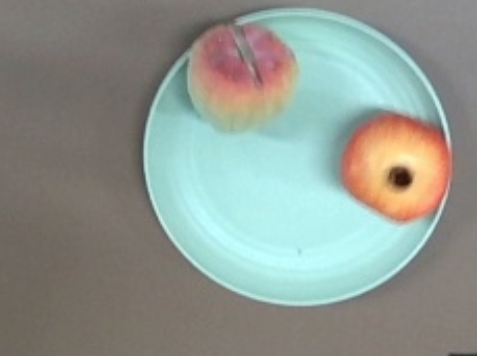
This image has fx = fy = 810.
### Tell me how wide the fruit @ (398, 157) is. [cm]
7.5 cm.

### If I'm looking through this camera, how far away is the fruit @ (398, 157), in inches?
21.4 in.

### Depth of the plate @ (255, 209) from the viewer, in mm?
616 mm.

